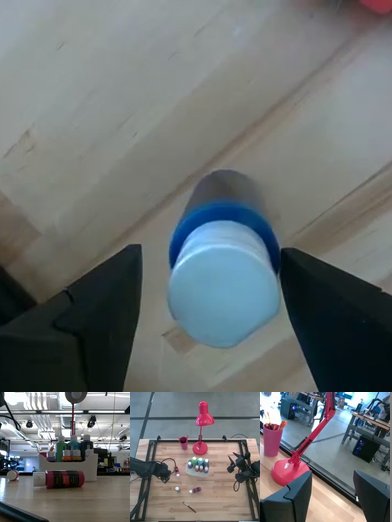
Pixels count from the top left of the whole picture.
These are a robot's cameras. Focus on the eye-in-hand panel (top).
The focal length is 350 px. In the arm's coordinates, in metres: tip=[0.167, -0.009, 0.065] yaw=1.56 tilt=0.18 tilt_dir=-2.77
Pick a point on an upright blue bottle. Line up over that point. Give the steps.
Upright blue bottle: at (222, 256)
Spot straight below the gripper: (212, 260)
Offset right in the image ≈ 0.002 m
Offset up in the image ≈ 0.010 m
Image right, in the arm's axes = (cos(yaw), sin(yaw)) = (cos(1.56), sin(1.56)) = (0.011, 1.000)
Image up, in the arm's axes = (-sin(yaw), cos(yaw)) = (-1.000, 0.011)
Move = offset right × image right + offset up × image up = 0.002 × (0.011, 1.000) + 0.010 × (-1.000, 0.011) = (-0.010, 0.002) m
Target = tip + move = (0.167, -0.009) + (-0.010, 0.002) = (0.157, -0.007) m
Length of the move = √((-0.010)² + 0.002²) = 0.010 m
Already lined up (within 0.02 m)? 0.010 < 0.02, so yes
